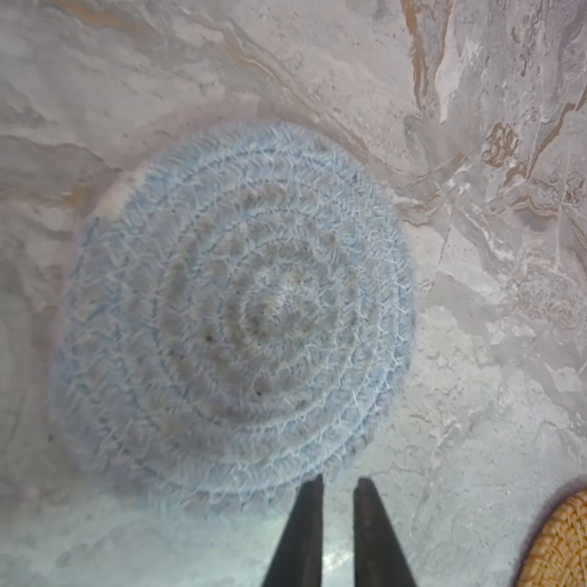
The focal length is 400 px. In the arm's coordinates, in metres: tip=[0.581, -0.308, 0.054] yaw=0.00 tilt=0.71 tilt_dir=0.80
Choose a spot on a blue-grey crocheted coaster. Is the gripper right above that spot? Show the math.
Blue-grey crocheted coaster: pixel (232, 316)
Spot straight below the gripper: (287, 458)
Offset right in the picture ≈ -0.016 m
Offset up in the picture ≈ 0.040 m
Picture right, in the arm's axes = (cos(yaw), sin(yaw)) = (cos(0.00), sin(0.00)) = (1.000, 0.000)
Picture up, in the arm's axes = (-sin(yaw), cos(yaw)) = (0.000, 1.000)
Move = offset right * picture right + offset up * picture up = -0.016 * (1.000, 0.000) + 0.040 * (0.000, 1.000) = (-0.016, 0.040) m
New position = tip + move = (0.581, -0.308) + (-0.016, 0.040) = (0.565, -0.268) m
Length of the move = sqrt((-0.016)^2 + 0.040^2) = 0.043 m
Lined up (within 0.02 m)? 0.043 >= 0.02, so no
